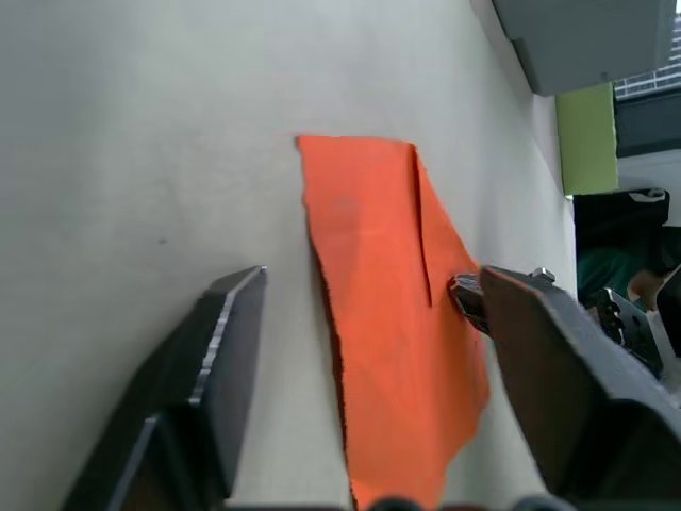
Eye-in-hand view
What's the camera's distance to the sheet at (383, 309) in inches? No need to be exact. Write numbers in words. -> Six inches.
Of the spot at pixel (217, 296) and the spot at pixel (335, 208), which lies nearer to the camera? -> The spot at pixel (217, 296).
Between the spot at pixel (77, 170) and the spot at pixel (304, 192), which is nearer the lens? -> The spot at pixel (77, 170).
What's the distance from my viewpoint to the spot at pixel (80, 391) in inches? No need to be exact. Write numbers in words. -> Three inches.
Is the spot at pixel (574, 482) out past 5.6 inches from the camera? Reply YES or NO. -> NO.
